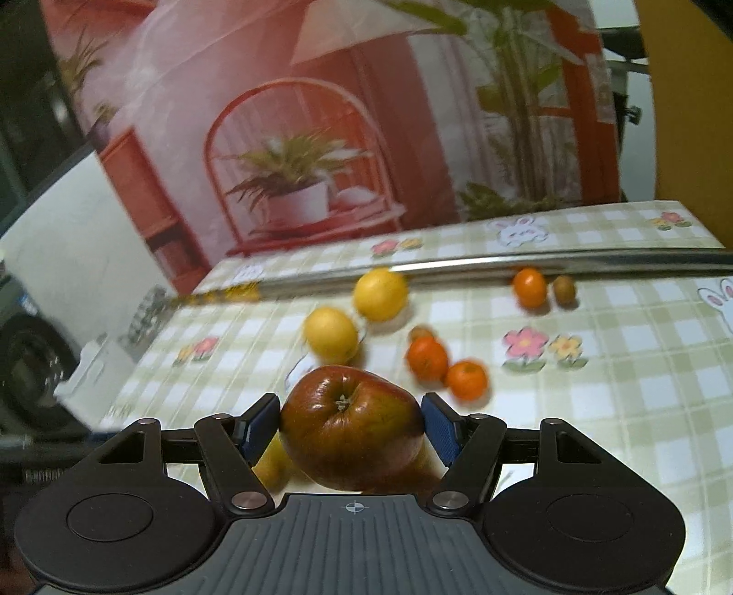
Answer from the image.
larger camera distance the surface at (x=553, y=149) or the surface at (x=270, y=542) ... the surface at (x=553, y=149)
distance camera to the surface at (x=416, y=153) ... 62.2 cm
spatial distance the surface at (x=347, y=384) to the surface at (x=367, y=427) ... 1.9 cm
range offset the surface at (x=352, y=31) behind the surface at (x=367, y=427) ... 34.7 cm
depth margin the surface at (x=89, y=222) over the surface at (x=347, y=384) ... 92.3 cm
